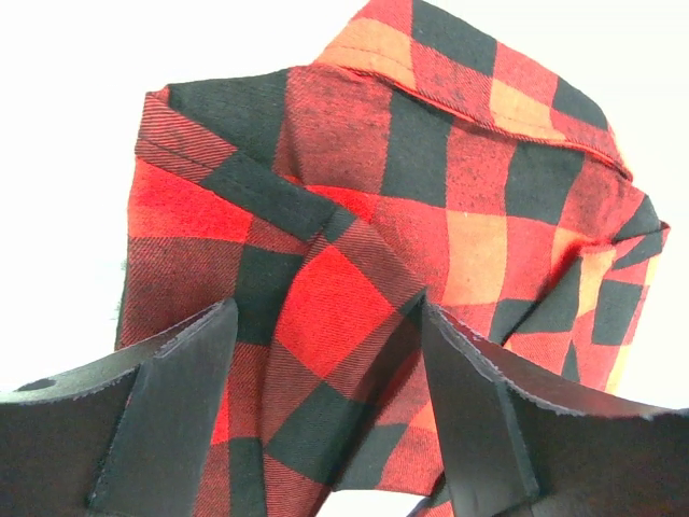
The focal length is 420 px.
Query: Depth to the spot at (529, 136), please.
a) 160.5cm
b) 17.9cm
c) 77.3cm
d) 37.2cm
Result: b)
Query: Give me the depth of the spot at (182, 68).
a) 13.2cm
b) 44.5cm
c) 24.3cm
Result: a)
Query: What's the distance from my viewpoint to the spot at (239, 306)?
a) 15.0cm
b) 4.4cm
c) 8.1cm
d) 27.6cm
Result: a)
